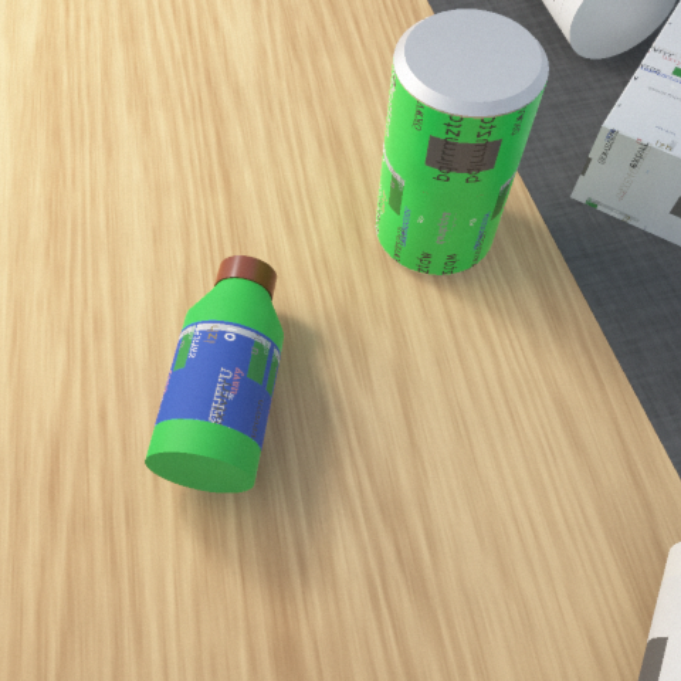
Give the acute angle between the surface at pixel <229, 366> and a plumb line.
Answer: Approximately 74°.
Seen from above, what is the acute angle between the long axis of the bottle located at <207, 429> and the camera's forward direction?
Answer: Approximately 5°.
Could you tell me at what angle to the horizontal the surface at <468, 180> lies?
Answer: Approximately 90°.
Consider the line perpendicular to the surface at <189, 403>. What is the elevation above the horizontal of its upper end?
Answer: Approximately 74°.
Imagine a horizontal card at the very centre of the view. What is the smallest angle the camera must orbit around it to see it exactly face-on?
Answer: Approximately 30°.
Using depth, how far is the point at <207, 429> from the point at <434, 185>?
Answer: Approximately 15.1 centimetres.
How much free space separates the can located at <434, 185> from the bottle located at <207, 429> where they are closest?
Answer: Approximately 6.5 centimetres.
